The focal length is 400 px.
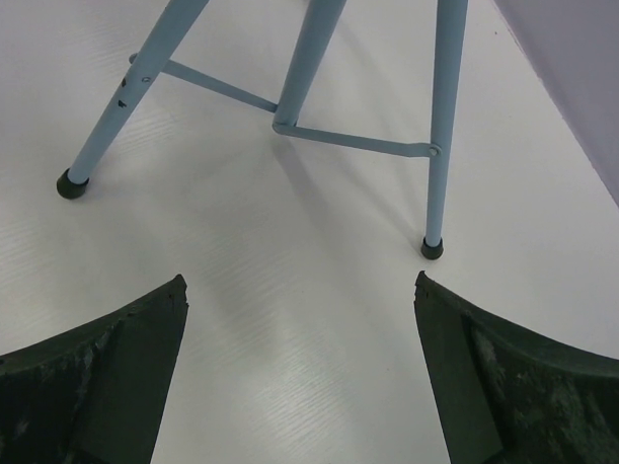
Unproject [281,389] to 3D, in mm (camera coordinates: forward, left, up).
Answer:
(325, 23, -129)

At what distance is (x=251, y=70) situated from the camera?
1.261ft

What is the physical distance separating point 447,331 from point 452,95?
150 millimetres

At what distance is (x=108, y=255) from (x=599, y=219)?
50.7cm

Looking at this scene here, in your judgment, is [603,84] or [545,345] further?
[603,84]

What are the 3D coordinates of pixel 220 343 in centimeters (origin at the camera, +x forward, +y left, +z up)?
(32.2, 7.2, -9.1)

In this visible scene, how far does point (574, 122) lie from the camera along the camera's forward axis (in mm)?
461

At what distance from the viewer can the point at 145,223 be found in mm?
330

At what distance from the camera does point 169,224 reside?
33.4 centimetres

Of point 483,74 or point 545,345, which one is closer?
point 545,345

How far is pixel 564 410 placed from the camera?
59 millimetres

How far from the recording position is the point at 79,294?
12.08 inches

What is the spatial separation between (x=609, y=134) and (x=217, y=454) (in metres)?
0.51

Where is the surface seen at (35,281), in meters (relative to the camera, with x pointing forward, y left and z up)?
(0.302, 0.208, -0.037)

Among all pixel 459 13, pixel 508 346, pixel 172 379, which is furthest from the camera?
pixel 172 379

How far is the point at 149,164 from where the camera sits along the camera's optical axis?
342 millimetres

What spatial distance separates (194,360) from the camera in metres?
0.32

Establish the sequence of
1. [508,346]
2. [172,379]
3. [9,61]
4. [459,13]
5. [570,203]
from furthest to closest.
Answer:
[570,203] > [9,61] > [172,379] > [459,13] > [508,346]

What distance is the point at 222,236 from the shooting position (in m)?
0.34

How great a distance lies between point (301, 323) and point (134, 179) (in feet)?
0.61

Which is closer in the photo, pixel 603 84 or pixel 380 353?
pixel 380 353

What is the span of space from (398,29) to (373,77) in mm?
73

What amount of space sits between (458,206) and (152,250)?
294 mm
